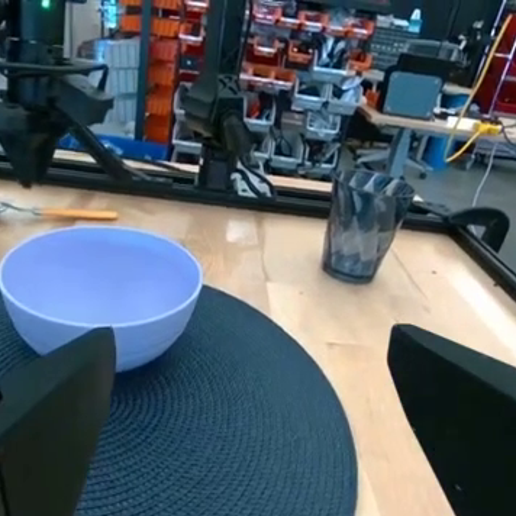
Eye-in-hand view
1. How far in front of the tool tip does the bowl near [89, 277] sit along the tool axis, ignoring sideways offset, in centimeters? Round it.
~28 cm
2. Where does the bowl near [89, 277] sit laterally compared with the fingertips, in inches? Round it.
left by 4 in
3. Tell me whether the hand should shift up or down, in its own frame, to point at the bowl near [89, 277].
down
